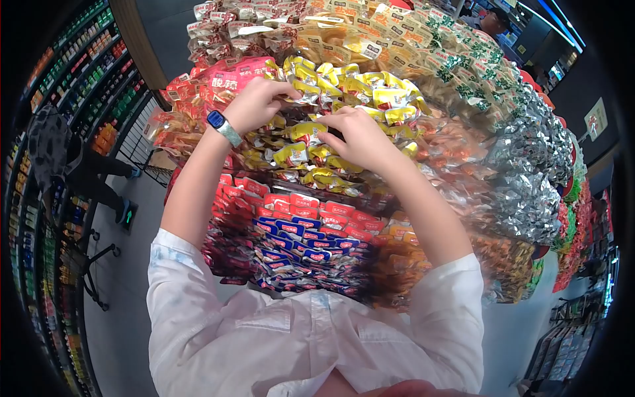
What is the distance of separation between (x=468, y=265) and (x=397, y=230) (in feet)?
0.823

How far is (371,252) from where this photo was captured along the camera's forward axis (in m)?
0.505

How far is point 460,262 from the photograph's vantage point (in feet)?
0.811

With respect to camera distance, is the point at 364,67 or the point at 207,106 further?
the point at 364,67

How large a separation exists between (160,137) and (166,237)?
0.264 meters

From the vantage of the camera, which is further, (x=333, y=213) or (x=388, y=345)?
(x=333, y=213)

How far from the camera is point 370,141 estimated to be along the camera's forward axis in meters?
0.273

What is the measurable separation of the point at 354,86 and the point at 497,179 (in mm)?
486

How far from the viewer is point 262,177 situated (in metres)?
0.469

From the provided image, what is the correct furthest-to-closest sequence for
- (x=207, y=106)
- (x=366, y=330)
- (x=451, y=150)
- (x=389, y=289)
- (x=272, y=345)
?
1. (x=389, y=289)
2. (x=451, y=150)
3. (x=207, y=106)
4. (x=366, y=330)
5. (x=272, y=345)

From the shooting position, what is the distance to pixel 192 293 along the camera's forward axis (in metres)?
0.222

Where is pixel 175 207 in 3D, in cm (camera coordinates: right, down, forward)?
(-21.7, 0.8, 25.9)

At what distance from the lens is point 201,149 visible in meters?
0.260

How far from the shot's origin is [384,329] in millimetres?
243

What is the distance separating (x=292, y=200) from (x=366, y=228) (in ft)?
0.640

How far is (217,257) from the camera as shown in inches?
17.93

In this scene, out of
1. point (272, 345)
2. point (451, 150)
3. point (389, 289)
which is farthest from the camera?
point (389, 289)

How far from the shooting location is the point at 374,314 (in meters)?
0.363

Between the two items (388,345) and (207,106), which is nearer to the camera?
(388,345)

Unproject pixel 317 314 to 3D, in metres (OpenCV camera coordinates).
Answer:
(0.004, 0.197, 0.317)

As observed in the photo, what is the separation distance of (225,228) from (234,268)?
103mm

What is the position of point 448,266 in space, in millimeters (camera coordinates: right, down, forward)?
(207, 101, 257)

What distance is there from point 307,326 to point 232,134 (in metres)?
0.298
